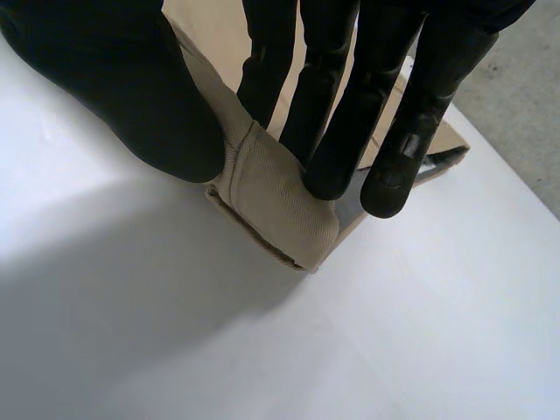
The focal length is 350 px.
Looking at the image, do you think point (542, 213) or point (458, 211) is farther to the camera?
point (542, 213)

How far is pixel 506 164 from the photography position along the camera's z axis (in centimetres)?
56.6

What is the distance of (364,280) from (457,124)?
0.443m

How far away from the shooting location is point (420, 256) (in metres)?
0.267

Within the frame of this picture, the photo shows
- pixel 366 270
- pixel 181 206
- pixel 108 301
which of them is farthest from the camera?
pixel 366 270

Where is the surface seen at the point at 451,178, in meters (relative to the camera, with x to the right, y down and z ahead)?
(0.200, -0.033, 0.393)

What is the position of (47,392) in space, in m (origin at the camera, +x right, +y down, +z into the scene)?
(-0.074, 0.060, 0.111)

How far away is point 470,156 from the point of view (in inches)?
19.07

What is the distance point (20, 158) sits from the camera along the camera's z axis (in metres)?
0.142

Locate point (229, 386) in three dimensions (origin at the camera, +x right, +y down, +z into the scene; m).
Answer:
(-0.019, 0.074, 0.141)

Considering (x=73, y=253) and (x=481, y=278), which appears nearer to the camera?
(x=73, y=253)

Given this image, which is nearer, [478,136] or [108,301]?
[108,301]

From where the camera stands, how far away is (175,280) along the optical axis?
0.490ft

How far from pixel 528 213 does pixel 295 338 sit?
475 millimetres

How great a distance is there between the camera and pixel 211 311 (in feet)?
0.496

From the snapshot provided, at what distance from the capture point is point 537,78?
1.703 feet

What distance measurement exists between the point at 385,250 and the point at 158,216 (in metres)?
0.160

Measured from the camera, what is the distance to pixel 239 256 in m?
0.173

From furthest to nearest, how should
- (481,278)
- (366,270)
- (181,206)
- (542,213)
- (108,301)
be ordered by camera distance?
(542,213)
(481,278)
(366,270)
(181,206)
(108,301)

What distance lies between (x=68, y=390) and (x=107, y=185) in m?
0.083

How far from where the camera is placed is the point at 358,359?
18.3 cm

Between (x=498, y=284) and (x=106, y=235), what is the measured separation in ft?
1.071

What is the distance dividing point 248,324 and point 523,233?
0.417 meters
